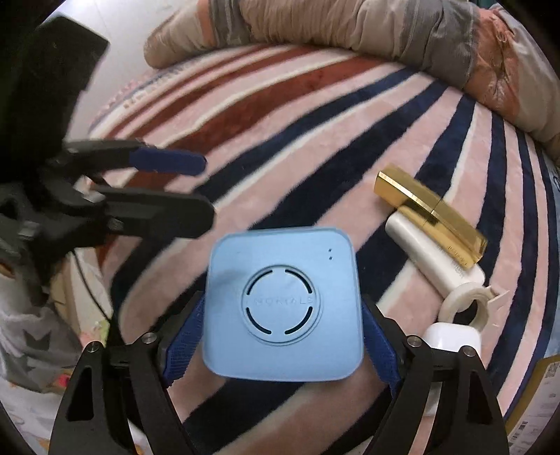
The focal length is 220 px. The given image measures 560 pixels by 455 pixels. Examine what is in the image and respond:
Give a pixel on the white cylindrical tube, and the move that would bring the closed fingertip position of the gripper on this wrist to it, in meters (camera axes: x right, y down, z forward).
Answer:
(434, 259), offset (0.095, -0.024, -0.021)

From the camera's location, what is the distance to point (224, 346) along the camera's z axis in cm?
9.4

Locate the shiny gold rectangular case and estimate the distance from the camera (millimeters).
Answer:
[431,214], 106 millimeters

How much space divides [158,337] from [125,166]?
11.6cm

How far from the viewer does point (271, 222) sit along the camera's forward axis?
0.153 m

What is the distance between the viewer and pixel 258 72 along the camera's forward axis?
30.5 cm

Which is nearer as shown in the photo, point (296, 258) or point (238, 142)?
point (296, 258)

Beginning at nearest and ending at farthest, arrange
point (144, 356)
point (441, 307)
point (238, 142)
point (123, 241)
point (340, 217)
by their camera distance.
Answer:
point (144, 356), point (441, 307), point (340, 217), point (123, 241), point (238, 142)

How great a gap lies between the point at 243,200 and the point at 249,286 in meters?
0.082

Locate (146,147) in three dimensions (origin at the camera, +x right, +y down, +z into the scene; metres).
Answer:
(-0.093, -0.064, 0.119)

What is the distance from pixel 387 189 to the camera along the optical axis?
0.406ft

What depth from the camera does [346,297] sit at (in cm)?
9.5

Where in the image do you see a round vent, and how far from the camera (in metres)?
(284, 308), 0.097 metres

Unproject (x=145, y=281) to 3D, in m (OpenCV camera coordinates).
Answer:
(-0.107, 0.034, 0.146)

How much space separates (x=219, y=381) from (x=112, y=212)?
11.0 centimetres

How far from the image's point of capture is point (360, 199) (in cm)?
15.2

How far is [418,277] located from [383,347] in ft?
0.225

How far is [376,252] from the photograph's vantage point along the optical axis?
0.132 metres

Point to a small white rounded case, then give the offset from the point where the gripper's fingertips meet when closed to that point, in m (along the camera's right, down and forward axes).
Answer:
(452, 336), offset (0.090, 0.015, -0.051)

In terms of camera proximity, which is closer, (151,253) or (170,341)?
(170,341)

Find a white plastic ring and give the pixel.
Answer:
(462, 305)

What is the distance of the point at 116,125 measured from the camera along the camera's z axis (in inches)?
13.35
